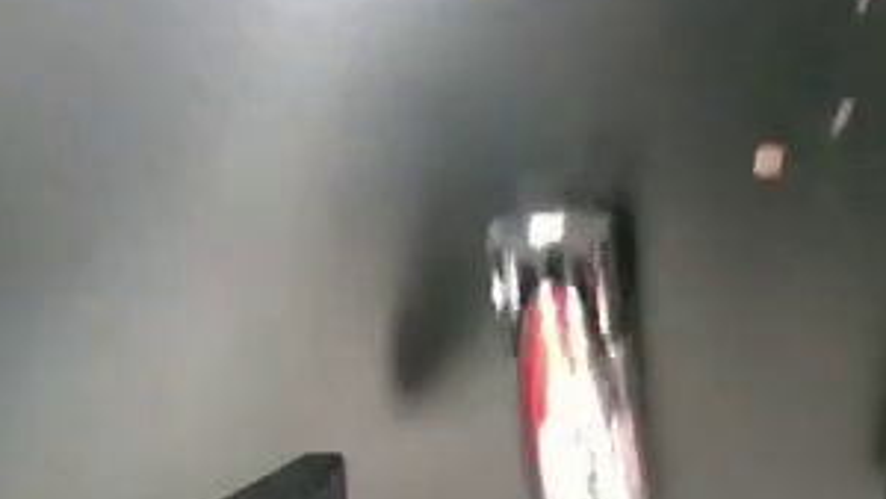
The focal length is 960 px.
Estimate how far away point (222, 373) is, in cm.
12.7
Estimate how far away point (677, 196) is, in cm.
10.9
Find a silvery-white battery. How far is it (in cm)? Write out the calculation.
Pixel: (553, 246)
Endpoints: (522, 433), (639, 415)
Apparent size = √((639 − 522)² + (433 − 415)²) = 118 px
True size ≈ 1.4 cm
Depth = focal length × true size / apparent size = 960 × 1.4 / 118 = 11.4 cm
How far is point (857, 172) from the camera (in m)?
0.106
